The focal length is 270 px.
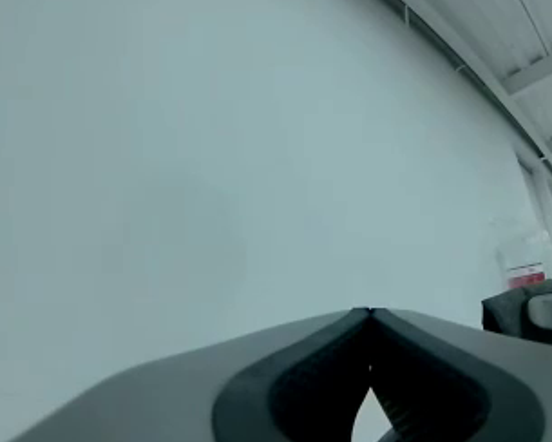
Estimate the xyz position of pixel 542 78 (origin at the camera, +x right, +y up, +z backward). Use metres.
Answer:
(2.089, 1.144, -1.323)

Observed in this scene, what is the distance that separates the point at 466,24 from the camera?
4.119 feet

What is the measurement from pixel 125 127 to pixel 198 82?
18.9cm

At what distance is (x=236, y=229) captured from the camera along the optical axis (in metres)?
0.535

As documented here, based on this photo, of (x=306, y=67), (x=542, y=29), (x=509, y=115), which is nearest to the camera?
(x=306, y=67)

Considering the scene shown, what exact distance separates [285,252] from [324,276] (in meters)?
0.105

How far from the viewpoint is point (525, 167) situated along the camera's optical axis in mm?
2494

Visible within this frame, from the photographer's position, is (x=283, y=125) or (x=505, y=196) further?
(x=505, y=196)

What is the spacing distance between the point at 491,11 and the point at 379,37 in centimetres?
104.9

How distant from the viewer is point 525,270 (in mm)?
856

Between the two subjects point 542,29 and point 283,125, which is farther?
point 542,29

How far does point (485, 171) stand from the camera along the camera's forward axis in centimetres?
123.2

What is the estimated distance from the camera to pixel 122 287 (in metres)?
0.425

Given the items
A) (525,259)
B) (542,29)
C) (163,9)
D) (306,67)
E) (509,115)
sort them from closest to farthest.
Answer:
1. (163,9)
2. (306,67)
3. (525,259)
4. (542,29)
5. (509,115)

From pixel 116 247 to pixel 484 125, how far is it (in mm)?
2129

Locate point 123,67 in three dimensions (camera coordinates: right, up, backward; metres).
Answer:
(-0.319, 0.285, -0.495)

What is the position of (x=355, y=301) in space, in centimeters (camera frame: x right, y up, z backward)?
(17.3, -18.8, -60.1)

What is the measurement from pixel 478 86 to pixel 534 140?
4.076 feet

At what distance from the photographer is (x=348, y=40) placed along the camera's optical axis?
2.959 ft

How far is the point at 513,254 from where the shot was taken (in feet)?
3.063

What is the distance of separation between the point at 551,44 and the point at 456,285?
219.8 cm

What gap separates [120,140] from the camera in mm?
472

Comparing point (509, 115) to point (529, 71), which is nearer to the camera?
point (529, 71)
